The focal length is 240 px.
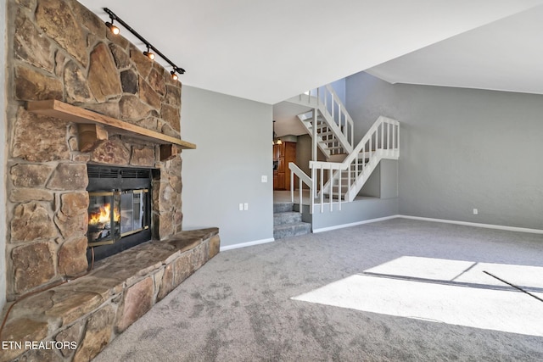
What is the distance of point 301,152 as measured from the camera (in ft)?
29.4

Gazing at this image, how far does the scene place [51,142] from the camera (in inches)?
64.9

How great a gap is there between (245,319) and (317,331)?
0.56 meters

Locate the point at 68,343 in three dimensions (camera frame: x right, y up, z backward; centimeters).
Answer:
(-113, -91, -136)

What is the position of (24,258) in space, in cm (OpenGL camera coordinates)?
(-152, -47, -150)

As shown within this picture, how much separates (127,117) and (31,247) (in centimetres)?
128

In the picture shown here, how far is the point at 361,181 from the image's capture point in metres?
6.12

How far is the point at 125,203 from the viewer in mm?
2449

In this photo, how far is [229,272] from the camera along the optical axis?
2.88m

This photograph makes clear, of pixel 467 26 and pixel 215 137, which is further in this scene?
pixel 215 137

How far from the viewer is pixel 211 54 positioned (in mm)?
2572

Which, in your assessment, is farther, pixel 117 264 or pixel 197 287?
pixel 197 287

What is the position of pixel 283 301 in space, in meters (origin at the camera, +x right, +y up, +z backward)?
(0.11, -1.09, -2.22)

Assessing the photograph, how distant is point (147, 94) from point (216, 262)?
7.13 feet

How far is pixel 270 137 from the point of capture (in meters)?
4.28

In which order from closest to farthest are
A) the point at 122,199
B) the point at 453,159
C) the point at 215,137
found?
the point at 122,199
the point at 215,137
the point at 453,159

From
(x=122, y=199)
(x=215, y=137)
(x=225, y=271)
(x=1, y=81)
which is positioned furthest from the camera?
(x=215, y=137)

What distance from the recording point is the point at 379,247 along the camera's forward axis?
154 inches

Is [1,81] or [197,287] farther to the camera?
[197,287]

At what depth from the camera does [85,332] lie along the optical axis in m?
1.45

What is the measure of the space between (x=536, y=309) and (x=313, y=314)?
1.92 m

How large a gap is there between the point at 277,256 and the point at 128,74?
110 inches

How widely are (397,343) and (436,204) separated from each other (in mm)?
5641
